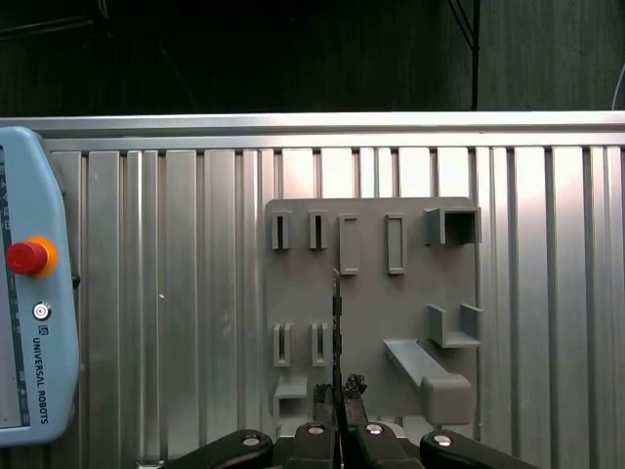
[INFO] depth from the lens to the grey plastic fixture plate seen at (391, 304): 382mm
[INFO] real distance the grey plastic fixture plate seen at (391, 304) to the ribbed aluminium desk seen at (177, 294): 214mm
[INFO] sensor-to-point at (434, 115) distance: 392mm
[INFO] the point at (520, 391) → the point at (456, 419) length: 189mm
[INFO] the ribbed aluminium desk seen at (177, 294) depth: 388mm
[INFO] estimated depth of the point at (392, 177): 393mm
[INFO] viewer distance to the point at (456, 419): 245mm
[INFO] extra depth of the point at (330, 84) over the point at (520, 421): 816mm
